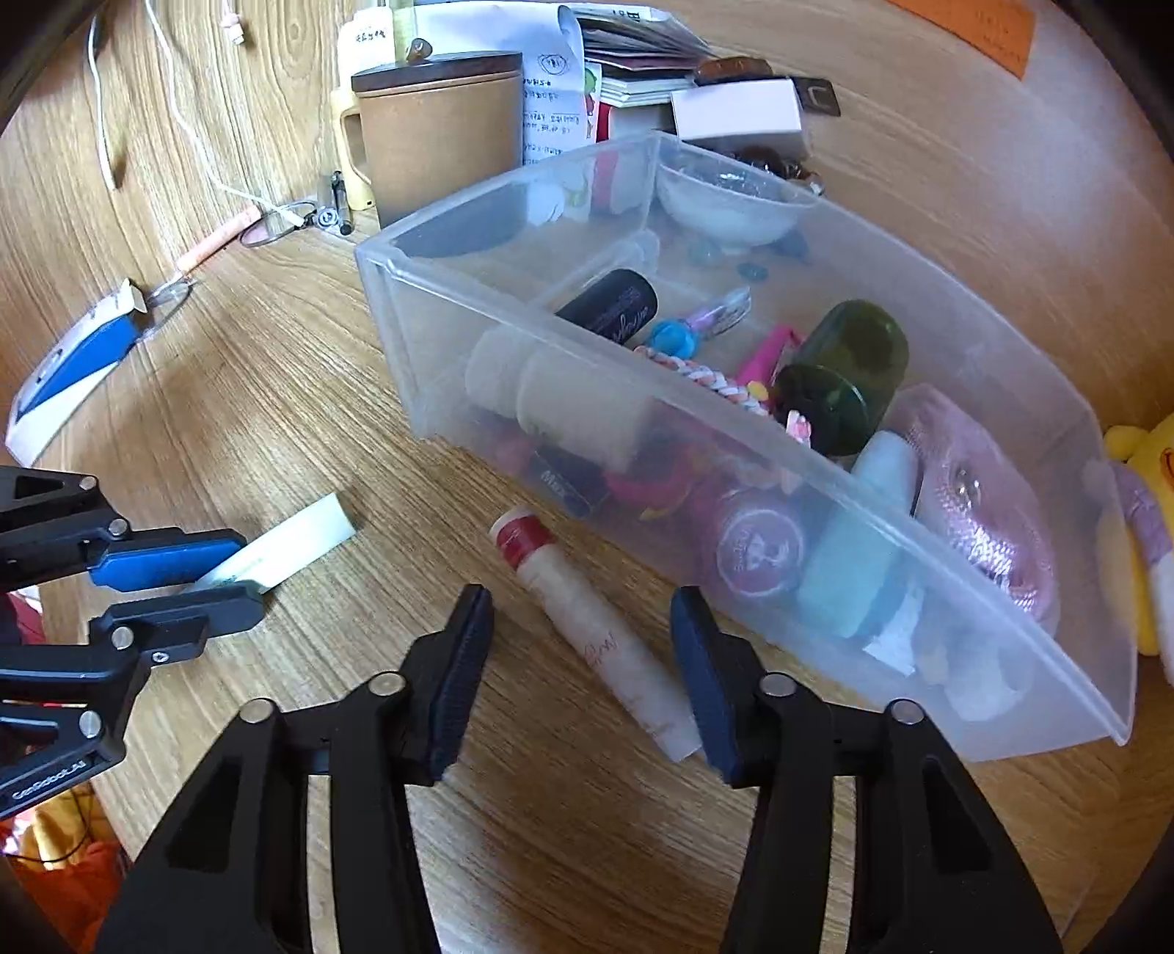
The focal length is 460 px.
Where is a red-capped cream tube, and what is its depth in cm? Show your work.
Location: (588, 624)
Edges: (577, 653), (620, 616)
Size in pixels = √((620 − 577)² + (653 − 616)²) = 57 px
Physical size ≈ 1.5 cm
Depth = focal length × physical size / size in pixels = 460 × 1.5 / 57 = 12.1 cm
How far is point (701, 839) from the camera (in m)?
0.09
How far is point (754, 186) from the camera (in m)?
0.15
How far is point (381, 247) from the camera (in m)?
0.09
